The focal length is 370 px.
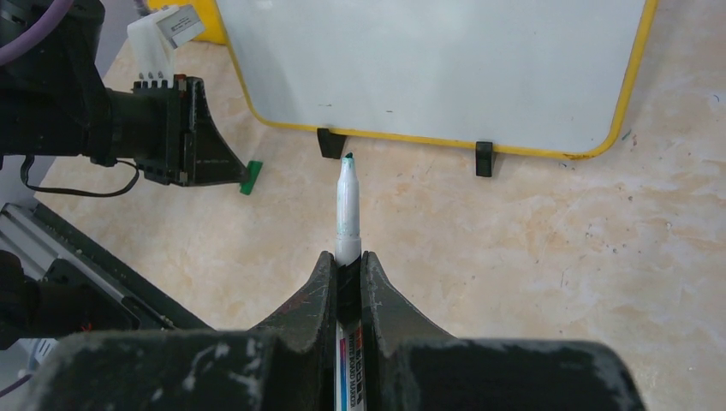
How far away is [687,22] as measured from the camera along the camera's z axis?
0.303m

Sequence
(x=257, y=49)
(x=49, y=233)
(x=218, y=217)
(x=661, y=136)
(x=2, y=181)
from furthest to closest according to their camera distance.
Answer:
(x=2, y=181) → (x=49, y=233) → (x=218, y=217) → (x=257, y=49) → (x=661, y=136)

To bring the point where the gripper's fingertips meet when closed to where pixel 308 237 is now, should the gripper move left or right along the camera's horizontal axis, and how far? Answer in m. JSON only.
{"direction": "left", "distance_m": 0.052}

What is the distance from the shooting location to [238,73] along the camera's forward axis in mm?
389

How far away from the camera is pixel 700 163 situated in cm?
27.1

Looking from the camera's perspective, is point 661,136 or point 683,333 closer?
point 683,333

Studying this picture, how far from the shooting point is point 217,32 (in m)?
0.504

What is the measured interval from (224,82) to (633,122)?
46.5 cm

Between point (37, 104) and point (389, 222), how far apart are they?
277 mm

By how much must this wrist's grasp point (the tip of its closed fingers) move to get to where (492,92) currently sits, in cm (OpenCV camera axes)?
(10.1, -10.7, 12.7)

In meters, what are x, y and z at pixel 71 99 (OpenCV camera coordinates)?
(-0.201, -0.075, 0.252)

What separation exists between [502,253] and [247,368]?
29.9 cm

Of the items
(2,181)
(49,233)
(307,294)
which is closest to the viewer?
(307,294)

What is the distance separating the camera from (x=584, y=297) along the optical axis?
0.897 feet

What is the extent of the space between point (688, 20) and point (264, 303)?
0.452m

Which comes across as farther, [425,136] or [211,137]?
[211,137]

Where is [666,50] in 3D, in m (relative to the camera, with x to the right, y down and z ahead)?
(0.251, -0.130, 0.303)

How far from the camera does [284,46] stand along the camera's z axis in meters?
0.342

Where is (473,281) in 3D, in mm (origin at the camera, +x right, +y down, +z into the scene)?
(91, 61, 306)

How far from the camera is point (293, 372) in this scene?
0.042 metres

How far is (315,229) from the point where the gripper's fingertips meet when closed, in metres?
0.232

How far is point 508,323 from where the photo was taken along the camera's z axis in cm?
28.7

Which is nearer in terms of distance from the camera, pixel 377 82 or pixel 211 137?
pixel 377 82

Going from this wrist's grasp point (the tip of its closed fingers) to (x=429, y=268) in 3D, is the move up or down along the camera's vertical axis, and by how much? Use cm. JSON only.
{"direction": "down", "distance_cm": 3.2}

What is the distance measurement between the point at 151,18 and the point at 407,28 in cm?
21.2

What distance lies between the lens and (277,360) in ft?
0.113

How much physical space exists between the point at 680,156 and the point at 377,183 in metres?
0.243
